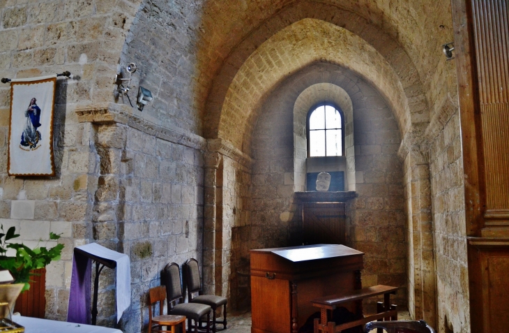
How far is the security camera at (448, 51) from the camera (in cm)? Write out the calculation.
Edge pixels: (448, 43), (448, 60)
Real span ≈ 14.9 cm
Span in pixels = 60 - 43 = 17 px
Focal length ≈ 400 px
Depth = focal length * real span / span in pixels = 400 * 14.9 / 17 = 350.6 cm
